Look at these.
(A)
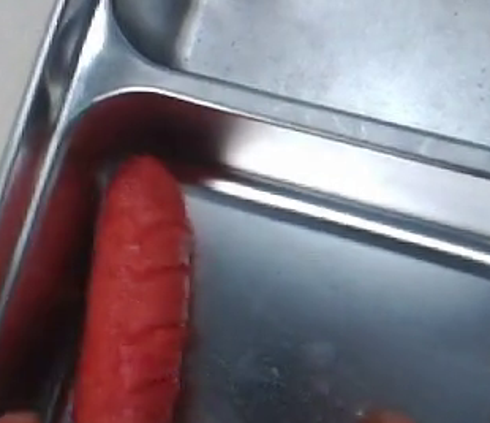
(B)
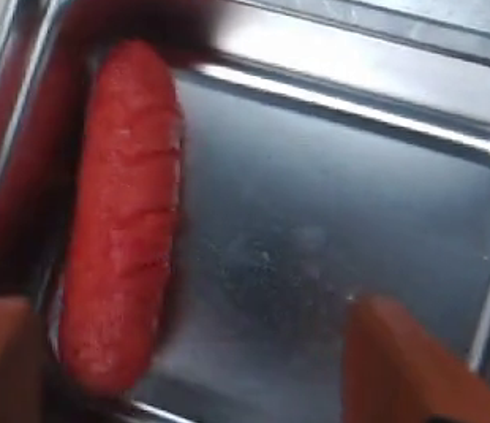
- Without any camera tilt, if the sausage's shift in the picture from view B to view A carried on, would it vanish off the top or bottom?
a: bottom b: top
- a
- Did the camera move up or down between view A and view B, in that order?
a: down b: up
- a
